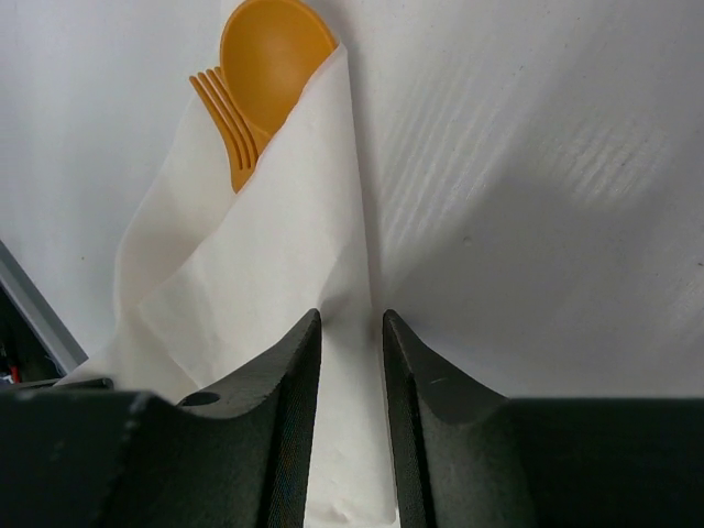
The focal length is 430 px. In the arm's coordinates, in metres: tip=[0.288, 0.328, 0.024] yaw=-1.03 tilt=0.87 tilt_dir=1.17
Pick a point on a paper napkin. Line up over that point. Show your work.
Paper napkin: at (265, 275)
Spot straight below the gripper: (363, 311)
Gap right in the image ≈ -0.046 m
Gap up in the image ≈ 0.008 m
Image right, in the arm's axes = (cos(yaw), sin(yaw)) = (cos(-1.03), sin(-1.03)) = (0.515, -0.857)
Image up, in the arm's axes = (-sin(yaw), cos(yaw)) = (0.857, 0.515)
Move = gap right · image right + gap up · image up = -0.046 · (0.515, -0.857) + 0.008 · (0.857, 0.515) = (-0.017, 0.044) m
Target = tip + move = (0.288, 0.328) + (-0.017, 0.044) = (0.271, 0.372) m
Distance to move = √((-0.017)² + 0.044²) = 0.047 m
Lined up before moving (within 0.02 m)? 0.047 ≥ 0.02, so no
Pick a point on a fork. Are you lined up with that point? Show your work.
Fork: at (224, 122)
Spot straight below the gripper: (363, 311)
Gap right in the image ≈ -0.053 m
Gap up in the image ≈ 0.067 m
Image right, in the arm's axes = (cos(yaw), sin(yaw)) = (cos(-1.03), sin(-1.03)) = (0.515, -0.857)
Image up, in the arm's axes = (-sin(yaw), cos(yaw)) = (0.857, 0.515)
Move = gap right · image right + gap up · image up = -0.053 · (0.515, -0.857) + 0.067 · (0.857, 0.515) = (0.030, 0.080) m
Target = tip + move = (0.288, 0.328) + (0.030, 0.080) = (0.318, 0.408) m
Distance to move = √(0.030² + 0.080²) = 0.085 m
Lined up (within 0.02 m)? 0.085 ≥ 0.02, so no
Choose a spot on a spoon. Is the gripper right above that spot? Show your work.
Spoon: at (275, 44)
Spot straight below the gripper: (363, 311)
Gap right in the image ≈ -0.024 m
Gap up in the image ≈ 0.089 m
Image right, in the arm's axes = (cos(yaw), sin(yaw)) = (cos(-1.03), sin(-1.03)) = (0.515, -0.857)
Image up, in the arm's axes = (-sin(yaw), cos(yaw)) = (0.857, 0.515)
Move = gap right · image right + gap up · image up = -0.024 · (0.515, -0.857) + 0.089 · (0.857, 0.515) = (0.064, 0.066) m
Target = tip + move = (0.288, 0.328) + (0.064, 0.066) = (0.352, 0.394) m
Distance to move = √(0.064² + 0.066²) = 0.092 m
Lined up (within 0.02 m)? 0.092 ≥ 0.02, so no
